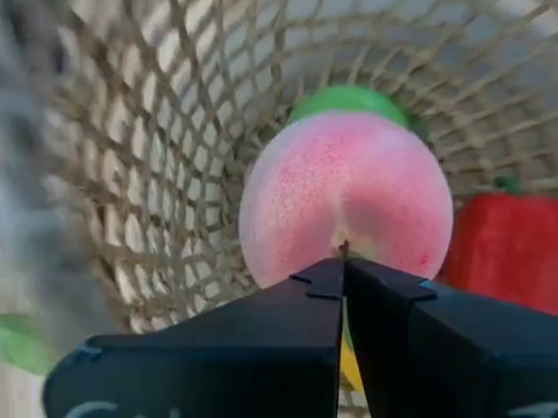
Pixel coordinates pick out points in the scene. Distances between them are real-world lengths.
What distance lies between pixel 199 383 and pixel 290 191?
84 millimetres

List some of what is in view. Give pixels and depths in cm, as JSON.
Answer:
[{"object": "round pink toy fruit", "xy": [345, 214], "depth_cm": 11.4}]

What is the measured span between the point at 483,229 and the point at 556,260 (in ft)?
0.122

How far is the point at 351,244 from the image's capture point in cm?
11.5

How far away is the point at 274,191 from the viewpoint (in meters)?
0.119

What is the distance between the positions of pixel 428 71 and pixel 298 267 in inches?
8.06

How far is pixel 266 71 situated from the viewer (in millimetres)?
284

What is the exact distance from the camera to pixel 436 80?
25.4 centimetres

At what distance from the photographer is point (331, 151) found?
0.385ft

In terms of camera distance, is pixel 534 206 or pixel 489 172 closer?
pixel 534 206

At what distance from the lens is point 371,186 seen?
0.114 meters

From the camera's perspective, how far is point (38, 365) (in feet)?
1.115

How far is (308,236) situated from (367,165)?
2.9cm

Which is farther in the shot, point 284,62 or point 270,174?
point 284,62

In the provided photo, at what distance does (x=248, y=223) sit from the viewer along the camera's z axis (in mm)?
125

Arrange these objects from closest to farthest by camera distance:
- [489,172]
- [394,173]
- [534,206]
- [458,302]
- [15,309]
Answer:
[458,302] < [394,173] < [534,206] < [489,172] < [15,309]

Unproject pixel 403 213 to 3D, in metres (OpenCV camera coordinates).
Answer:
(0.039, 0.001, 0.115)

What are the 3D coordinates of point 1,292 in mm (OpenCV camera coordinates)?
(-276, 83, 397)
